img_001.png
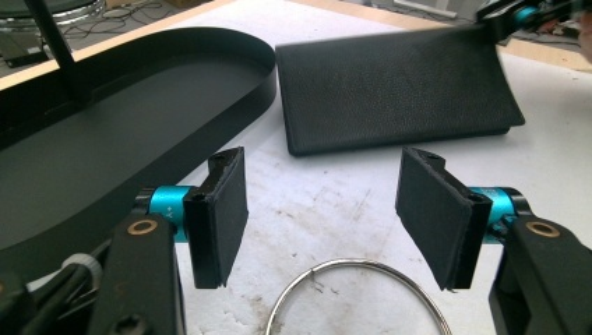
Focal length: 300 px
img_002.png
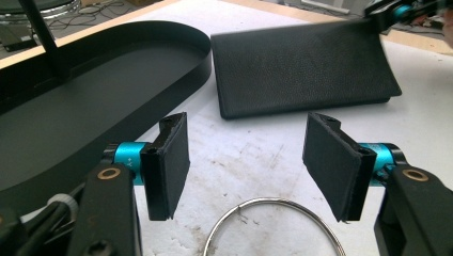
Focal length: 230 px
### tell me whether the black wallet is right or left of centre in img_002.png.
right

